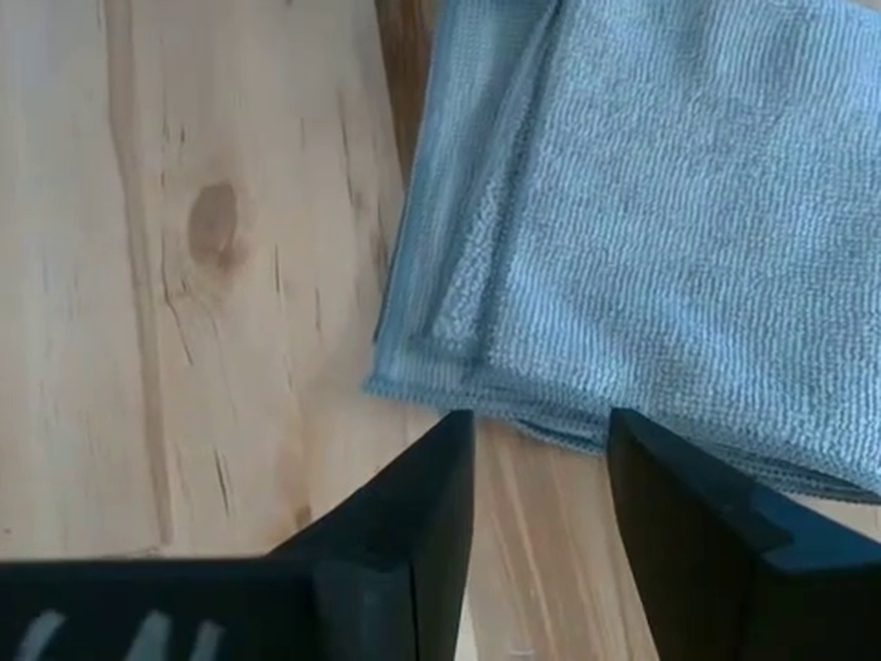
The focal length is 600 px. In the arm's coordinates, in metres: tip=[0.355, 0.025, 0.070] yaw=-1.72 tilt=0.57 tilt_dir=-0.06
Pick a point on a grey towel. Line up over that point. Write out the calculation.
Grey towel: pixel (670, 230)
Going straight down, the gripper lands at: (537, 442)
Offset right in the image ≈ 0.039 m
Offset up in the image ≈ 0.059 m
Image right, in the arm's axes = (cos(yaw), sin(yaw)) = (cos(-1.72), sin(-1.72)) = (-0.149, -0.989)
Image up, in the arm's axes = (-sin(yaw), cos(yaw)) = (0.989, -0.149)
Move = offset right × image right + offset up × image up = 0.039 × (-0.149, -0.989) + 0.059 × (0.989, -0.149) = (0.053, -0.047) m
Goal = tip + move = (0.355, 0.025) + (0.053, -0.047) = (0.408, -0.022) m
Length of the move = √(0.053² + (-0.047)²) = 0.071 m
Lined up already (within 0.02 m)? 0.071 ≥ 0.02, so no
